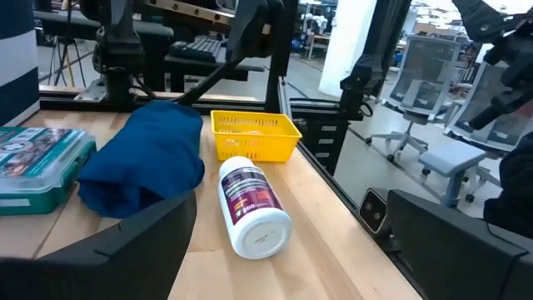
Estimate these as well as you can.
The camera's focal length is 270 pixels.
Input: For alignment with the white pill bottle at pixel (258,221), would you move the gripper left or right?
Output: For the white pill bottle at pixel (258,221), it's left.
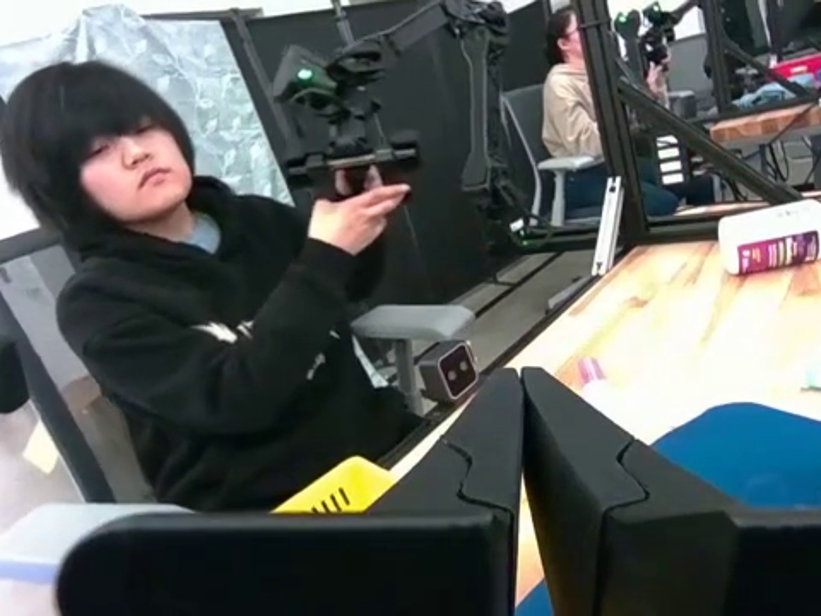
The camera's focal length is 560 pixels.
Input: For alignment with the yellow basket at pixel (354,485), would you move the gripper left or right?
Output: For the yellow basket at pixel (354,485), it's left.
